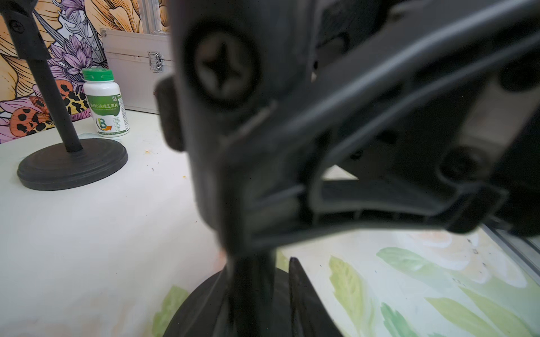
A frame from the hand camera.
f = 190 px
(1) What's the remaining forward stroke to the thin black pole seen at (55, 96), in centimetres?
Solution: 18.1 cm
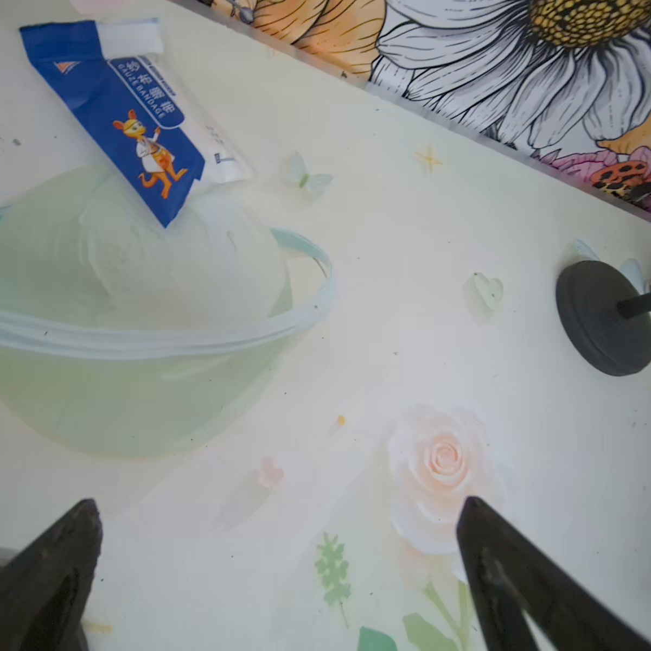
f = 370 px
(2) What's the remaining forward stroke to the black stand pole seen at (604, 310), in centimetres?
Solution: 27.2 cm
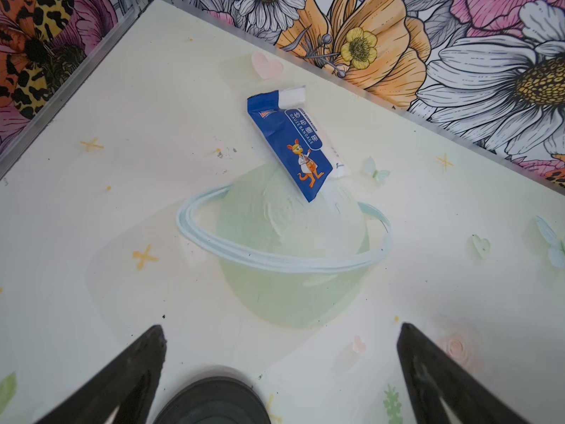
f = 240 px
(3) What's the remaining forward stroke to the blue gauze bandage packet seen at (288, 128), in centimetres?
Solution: 25.4 cm
